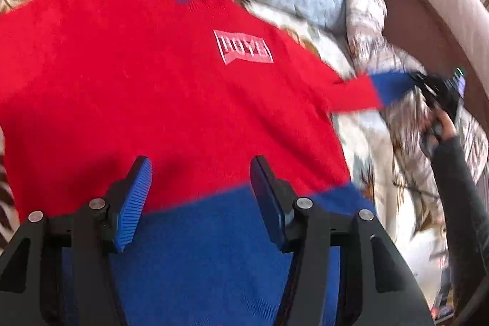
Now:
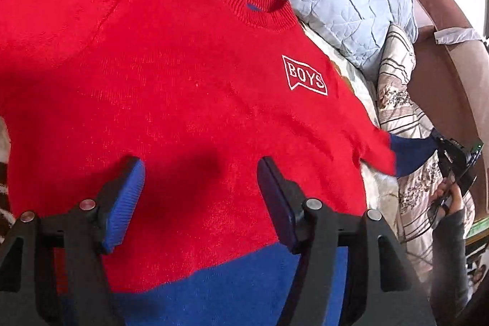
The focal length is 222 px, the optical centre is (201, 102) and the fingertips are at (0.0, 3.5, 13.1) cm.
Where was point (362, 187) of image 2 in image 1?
[337, 141]
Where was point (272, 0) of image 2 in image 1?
out of view
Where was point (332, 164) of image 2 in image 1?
[296, 124]
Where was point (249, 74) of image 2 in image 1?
[187, 59]
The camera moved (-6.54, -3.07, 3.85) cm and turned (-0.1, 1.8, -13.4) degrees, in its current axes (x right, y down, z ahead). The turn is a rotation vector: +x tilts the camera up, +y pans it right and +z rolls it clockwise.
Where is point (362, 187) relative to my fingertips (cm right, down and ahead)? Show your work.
Same point in image 1: (337, 141)
Lens distortion: too large to triangulate
Estimated depth ≈ 23.5 cm
Right of the camera ≈ 22.8 cm
Down from the camera ≈ 12.0 cm
Offset = (right, down, depth) − fingertips = (22.8, 12.0, 23.5) − (0.0, 3.5, 13.1) = (22.8, 8.5, 10.4) cm
Between the fingers? no
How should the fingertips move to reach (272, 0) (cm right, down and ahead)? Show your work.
Same point in image 1: out of view, so can't triangulate
Estimated depth ≈ 28.1 cm
Right of the camera ≈ 10.2 cm
Down from the camera ≈ -14.7 cm
Offset = (right, down, depth) − fingertips = (10.2, -14.7, 28.1) − (0.0, 3.5, 13.1) = (10.2, -18.2, 15.0) cm
Between the fingers? no
